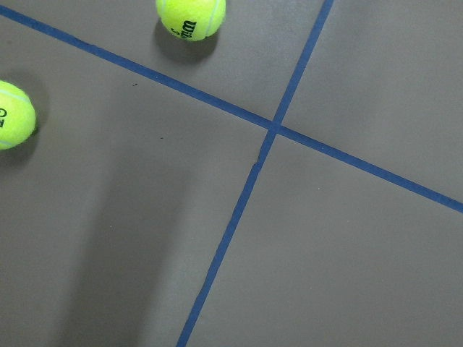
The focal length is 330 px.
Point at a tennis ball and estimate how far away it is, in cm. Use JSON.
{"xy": [190, 19], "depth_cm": 31.4}
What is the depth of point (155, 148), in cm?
36.8
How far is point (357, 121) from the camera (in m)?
0.373
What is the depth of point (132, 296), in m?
0.370
